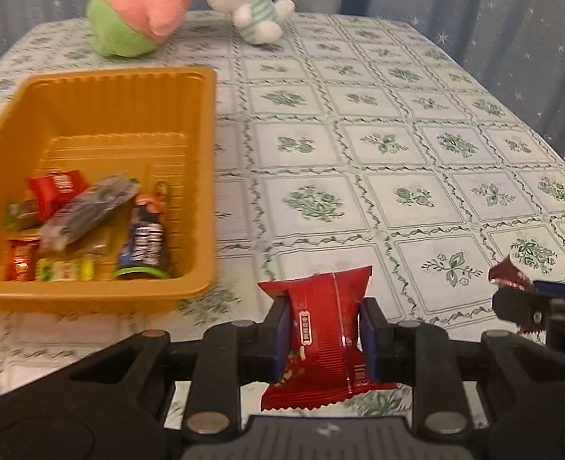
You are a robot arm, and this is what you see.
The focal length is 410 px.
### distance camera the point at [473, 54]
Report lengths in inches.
about 33.3in

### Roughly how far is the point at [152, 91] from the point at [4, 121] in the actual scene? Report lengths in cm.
about 15.5cm

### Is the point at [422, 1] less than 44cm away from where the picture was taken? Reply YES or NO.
NO

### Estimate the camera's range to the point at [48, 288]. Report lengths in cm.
about 20.0cm

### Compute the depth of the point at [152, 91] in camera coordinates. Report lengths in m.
about 0.381m

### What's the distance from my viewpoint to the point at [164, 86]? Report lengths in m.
about 0.380m

